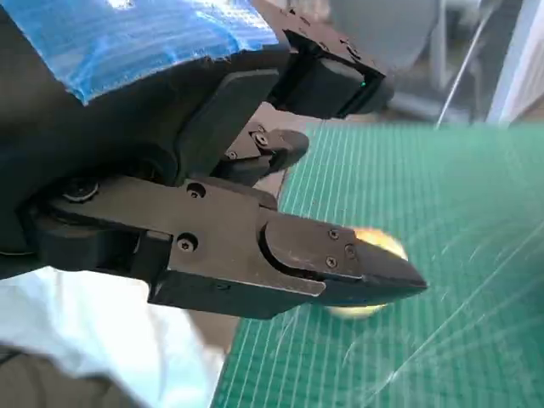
Give me the range from the camera to the spot at (499,166). Answer in cm. Tell me briefly.
Answer:
In camera coordinates, the spot at (499,166) has a depth of 38.4 centimeters.
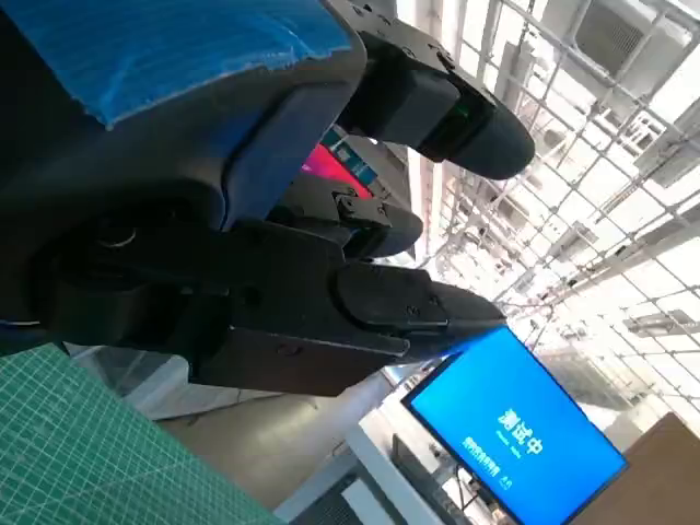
Give me the range from the camera to the spot at (105,459). Answer in cm. Tell me briefly.
Answer:
In camera coordinates, the spot at (105,459) has a depth of 34.4 centimeters.
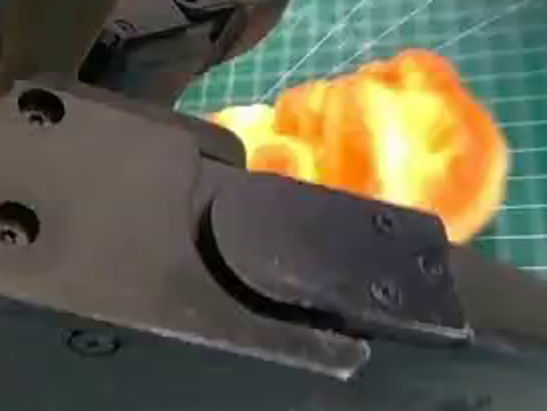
Give me the range from the camera to the spot at (435,15). Answer in cm. Tell me briefly.
Answer:
In camera coordinates, the spot at (435,15) has a depth of 27.9 centimeters.
